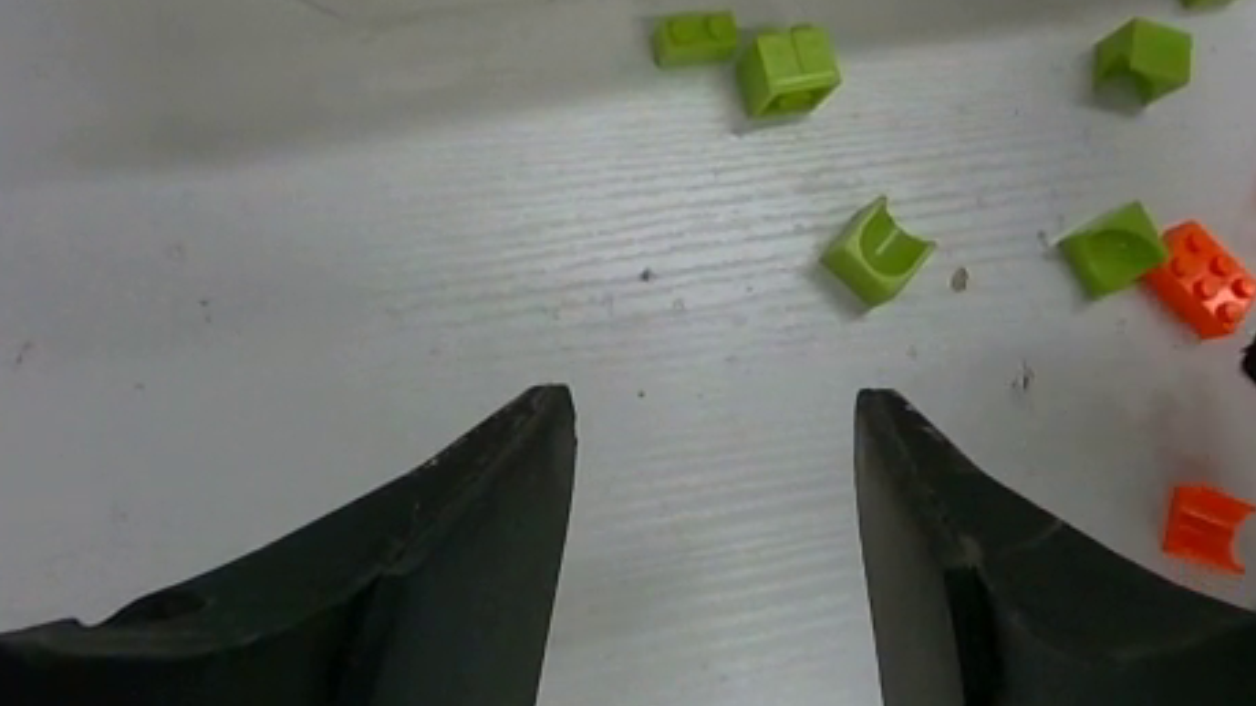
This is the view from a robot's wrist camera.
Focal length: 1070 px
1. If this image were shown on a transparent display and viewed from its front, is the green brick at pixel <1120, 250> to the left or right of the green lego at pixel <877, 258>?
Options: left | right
right
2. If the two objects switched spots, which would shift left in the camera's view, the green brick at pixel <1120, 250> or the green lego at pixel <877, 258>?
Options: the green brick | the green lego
the green brick
